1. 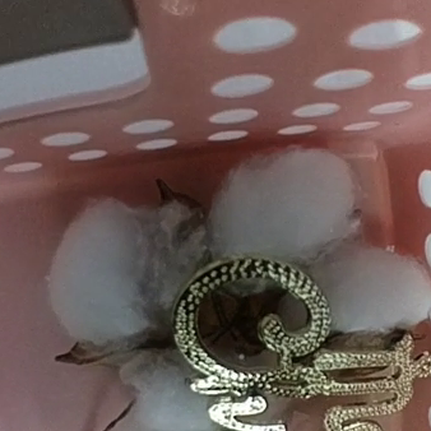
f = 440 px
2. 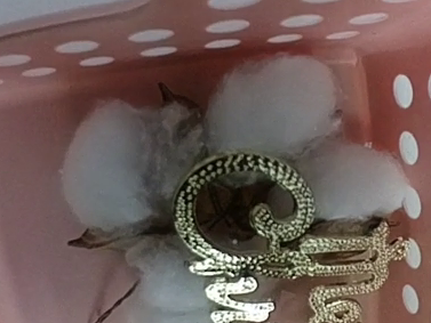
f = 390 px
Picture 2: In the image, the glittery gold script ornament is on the right.
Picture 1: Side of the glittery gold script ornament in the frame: right.
